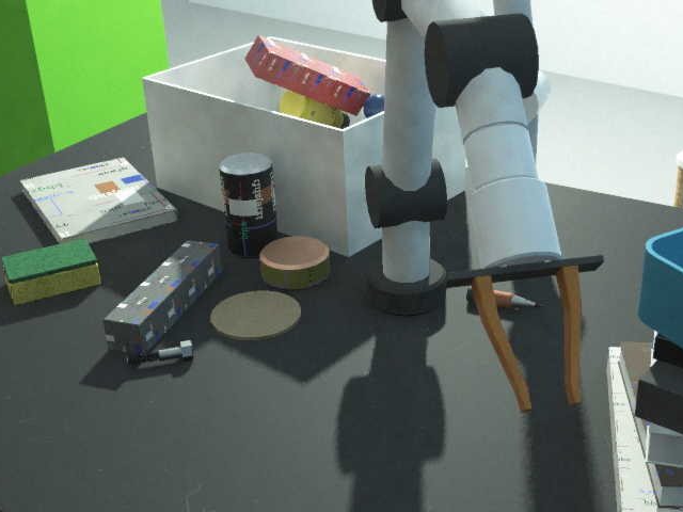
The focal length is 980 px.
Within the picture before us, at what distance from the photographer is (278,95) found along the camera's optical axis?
5.241 feet

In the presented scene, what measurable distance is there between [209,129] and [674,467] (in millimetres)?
791

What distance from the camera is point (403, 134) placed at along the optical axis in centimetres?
100.5

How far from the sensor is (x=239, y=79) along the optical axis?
1.532m

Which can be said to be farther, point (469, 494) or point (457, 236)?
point (457, 236)

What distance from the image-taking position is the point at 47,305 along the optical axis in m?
1.169

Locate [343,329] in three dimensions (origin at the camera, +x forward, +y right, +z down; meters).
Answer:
(1.092, 0.002, 0.082)

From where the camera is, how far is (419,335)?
107.3 centimetres

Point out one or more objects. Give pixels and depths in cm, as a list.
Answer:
- sponge (50,271): 117.2 cm
- box (306,76): 131.1 cm
- book (97,202): 139.0 cm

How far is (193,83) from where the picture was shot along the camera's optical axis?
1463mm

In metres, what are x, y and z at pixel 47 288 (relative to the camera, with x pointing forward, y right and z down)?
(1.179, -0.353, 0.039)

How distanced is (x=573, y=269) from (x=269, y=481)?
1.094 feet

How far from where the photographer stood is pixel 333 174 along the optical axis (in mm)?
1206

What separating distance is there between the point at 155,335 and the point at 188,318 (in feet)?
0.191

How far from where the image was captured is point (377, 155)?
123.1 cm

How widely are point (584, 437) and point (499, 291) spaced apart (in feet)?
0.823
